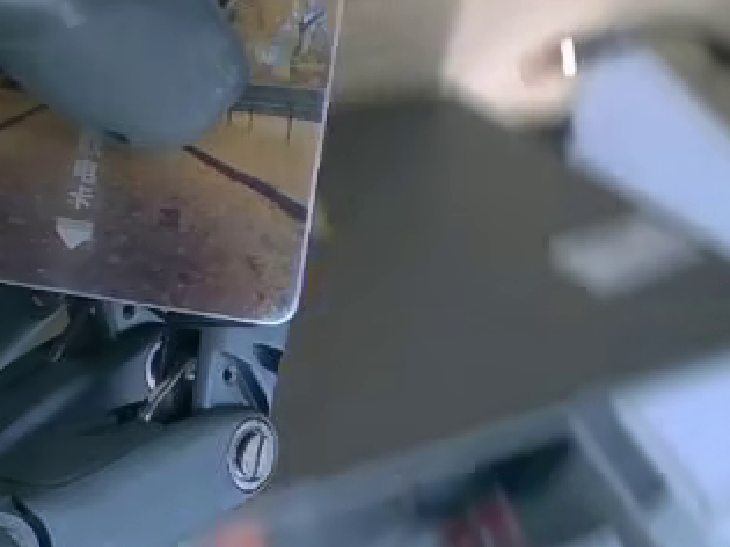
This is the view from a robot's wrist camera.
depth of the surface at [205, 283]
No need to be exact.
122 mm.
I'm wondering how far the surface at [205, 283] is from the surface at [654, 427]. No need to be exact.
623 mm.
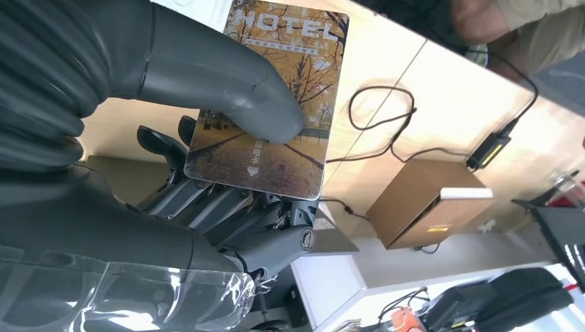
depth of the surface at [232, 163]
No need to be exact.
123 mm.
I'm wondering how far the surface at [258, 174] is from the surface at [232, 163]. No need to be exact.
12 mm.
